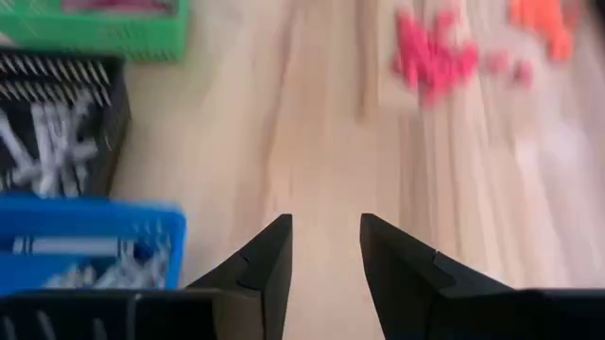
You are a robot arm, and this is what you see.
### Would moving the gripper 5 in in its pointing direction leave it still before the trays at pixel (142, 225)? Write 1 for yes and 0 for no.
0

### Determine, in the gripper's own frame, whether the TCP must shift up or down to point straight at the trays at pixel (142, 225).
down

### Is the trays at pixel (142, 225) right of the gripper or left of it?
left

